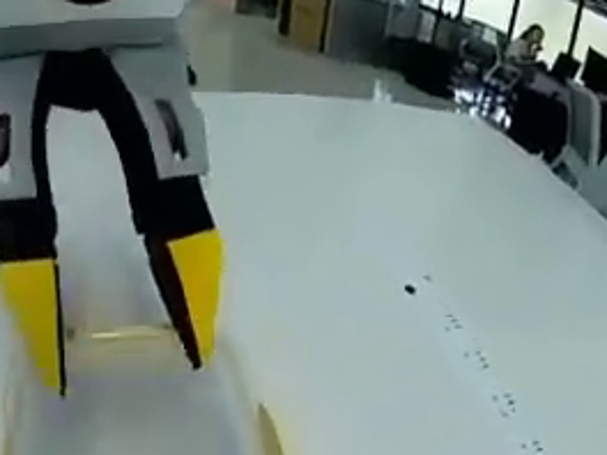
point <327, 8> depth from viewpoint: 4.697m
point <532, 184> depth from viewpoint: 0.777m
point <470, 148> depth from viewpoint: 0.832m
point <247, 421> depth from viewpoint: 0.259m
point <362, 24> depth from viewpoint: 4.893m
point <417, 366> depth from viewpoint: 0.334m
